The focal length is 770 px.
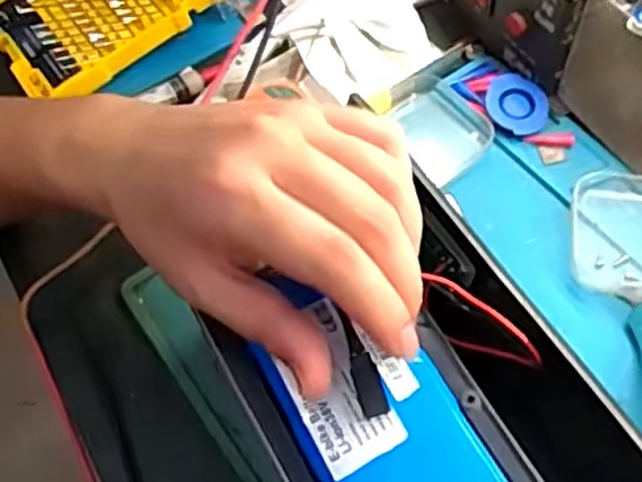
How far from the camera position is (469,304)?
0.961 feet

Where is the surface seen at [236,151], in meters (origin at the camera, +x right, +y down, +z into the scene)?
(-0.028, -0.030, 0.256)

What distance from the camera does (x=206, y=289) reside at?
279 millimetres

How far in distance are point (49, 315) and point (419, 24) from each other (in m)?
0.27

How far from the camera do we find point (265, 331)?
27.0 cm

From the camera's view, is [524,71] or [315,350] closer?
[315,350]

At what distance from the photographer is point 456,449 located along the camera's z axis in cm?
27.6

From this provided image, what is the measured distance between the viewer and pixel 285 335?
10.45 inches

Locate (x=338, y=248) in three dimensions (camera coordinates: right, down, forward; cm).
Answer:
(0.6, 0.2, 24.6)

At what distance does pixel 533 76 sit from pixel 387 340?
0.741ft

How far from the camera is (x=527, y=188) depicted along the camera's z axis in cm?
39.6

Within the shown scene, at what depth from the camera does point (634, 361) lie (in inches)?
13.47

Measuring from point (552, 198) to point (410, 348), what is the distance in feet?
0.54

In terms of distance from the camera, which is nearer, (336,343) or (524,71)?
(336,343)

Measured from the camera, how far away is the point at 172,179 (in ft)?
0.88

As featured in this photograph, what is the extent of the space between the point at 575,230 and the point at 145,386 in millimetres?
220

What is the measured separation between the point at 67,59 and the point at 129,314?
0.17 m

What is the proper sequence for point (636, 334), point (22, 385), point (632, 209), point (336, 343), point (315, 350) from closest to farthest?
point (315, 350)
point (336, 343)
point (636, 334)
point (632, 209)
point (22, 385)

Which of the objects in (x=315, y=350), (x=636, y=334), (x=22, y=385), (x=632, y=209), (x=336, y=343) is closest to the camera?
(x=315, y=350)

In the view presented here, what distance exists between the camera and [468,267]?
32.6 cm

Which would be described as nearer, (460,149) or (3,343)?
(460,149)

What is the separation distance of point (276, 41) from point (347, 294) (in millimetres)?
247

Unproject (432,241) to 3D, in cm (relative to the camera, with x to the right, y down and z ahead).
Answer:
(4.9, 0.0, 33.4)
